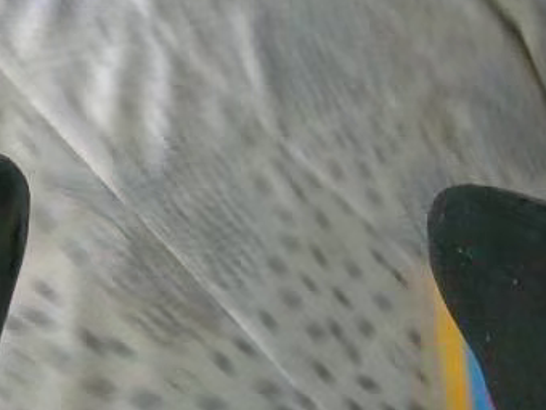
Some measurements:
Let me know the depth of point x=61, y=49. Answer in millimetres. The camera is 299 millimetres from point x=61, y=49.
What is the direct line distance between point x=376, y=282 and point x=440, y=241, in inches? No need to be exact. approx 7 inches
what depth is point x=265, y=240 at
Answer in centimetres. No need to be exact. The camera is 28 centimetres from point x=265, y=240.
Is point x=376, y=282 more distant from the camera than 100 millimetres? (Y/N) Y
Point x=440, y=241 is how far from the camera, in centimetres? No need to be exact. It's roughly 11 centimetres from the lens.
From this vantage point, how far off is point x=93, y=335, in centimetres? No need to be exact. Roughly 22 centimetres from the viewpoint.
